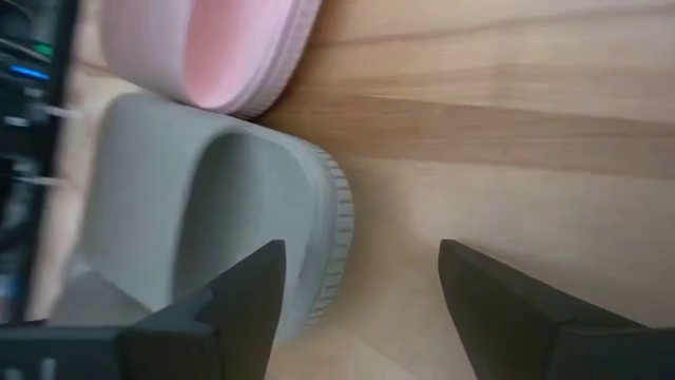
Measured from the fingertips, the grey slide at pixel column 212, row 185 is 7.9 cm away.
